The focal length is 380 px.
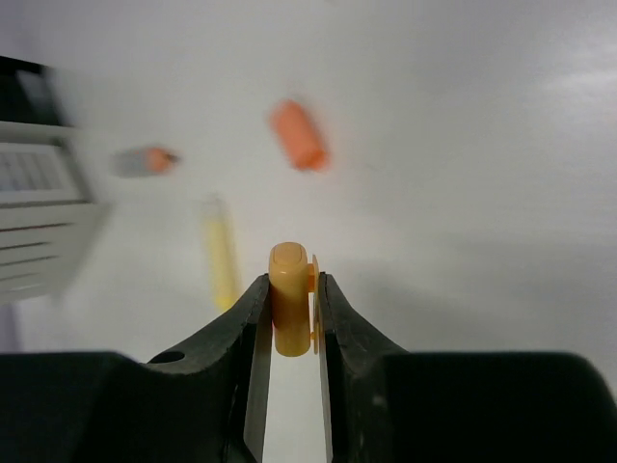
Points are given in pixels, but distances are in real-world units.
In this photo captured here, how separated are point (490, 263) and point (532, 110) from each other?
0.246ft

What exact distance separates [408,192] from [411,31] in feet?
0.280

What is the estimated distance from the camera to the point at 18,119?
397 mm

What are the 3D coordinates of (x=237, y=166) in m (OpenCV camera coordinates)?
(-0.055, -0.052, 0.290)

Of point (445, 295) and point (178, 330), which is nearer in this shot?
point (445, 295)

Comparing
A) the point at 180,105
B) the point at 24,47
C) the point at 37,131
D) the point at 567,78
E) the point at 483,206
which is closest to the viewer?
the point at 567,78

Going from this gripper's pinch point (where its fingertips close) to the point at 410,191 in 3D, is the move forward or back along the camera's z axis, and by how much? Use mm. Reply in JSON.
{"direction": "forward", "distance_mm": 63}

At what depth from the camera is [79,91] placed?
42.2cm

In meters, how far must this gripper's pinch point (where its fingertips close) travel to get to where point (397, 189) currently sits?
0.098

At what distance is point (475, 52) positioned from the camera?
184 millimetres

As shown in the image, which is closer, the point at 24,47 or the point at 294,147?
the point at 294,147

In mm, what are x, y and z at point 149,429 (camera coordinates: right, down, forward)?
(-13, 16, 30)

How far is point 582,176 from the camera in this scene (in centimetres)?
16.5

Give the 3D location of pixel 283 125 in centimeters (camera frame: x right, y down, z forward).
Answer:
(-1.7, -6.7, 23.7)

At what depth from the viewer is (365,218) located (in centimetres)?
23.1

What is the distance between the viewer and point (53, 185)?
370 mm

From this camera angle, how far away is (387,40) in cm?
21.0

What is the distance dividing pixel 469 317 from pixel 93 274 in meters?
0.434

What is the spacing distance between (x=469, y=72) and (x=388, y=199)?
0.076 meters

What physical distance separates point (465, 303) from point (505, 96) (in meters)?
0.105

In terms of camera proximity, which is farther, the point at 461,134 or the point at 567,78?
the point at 461,134

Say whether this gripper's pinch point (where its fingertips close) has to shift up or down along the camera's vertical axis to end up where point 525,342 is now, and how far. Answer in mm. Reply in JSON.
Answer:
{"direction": "down", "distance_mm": 34}

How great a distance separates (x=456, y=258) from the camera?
0.202 meters

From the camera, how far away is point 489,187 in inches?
7.41

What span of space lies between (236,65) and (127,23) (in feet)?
0.515

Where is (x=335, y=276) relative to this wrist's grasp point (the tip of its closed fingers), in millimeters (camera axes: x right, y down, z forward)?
(22, 8, 100)

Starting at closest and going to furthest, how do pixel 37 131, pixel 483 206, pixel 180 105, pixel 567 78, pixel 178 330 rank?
pixel 567 78 < pixel 483 206 < pixel 180 105 < pixel 178 330 < pixel 37 131
